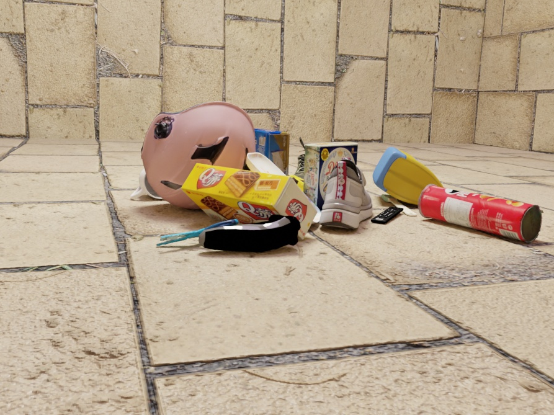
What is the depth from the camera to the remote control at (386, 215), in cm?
118.4
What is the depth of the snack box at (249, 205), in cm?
101.2
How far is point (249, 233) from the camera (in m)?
0.854
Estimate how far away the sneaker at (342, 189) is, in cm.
114.2
